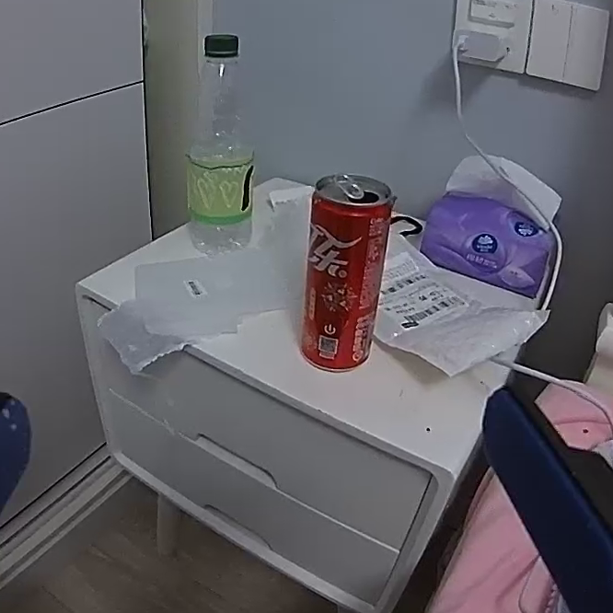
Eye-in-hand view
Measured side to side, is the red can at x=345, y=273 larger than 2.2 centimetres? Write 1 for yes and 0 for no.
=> 1
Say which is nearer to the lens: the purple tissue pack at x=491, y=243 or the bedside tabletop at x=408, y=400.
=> bedside tabletop
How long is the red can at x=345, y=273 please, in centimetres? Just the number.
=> 14.6
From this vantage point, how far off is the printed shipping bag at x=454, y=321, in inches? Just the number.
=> 16.7
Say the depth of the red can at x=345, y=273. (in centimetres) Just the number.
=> 37.6
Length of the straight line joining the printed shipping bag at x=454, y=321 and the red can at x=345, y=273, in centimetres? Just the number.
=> 11.5
